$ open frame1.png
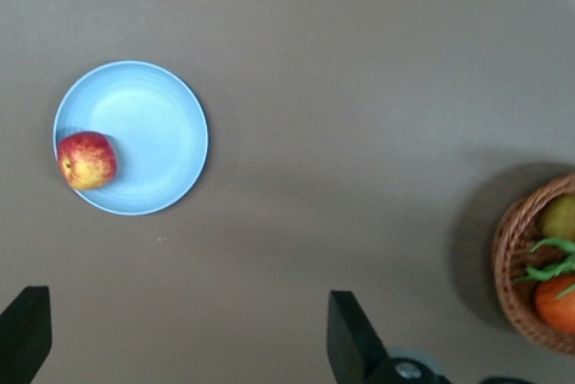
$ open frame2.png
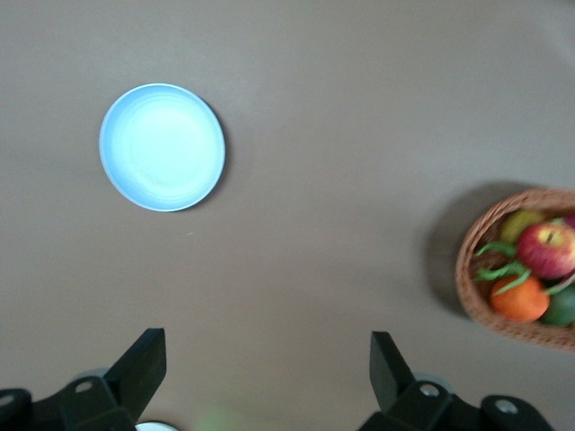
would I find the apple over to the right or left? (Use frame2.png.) right
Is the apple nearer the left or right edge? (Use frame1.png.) left
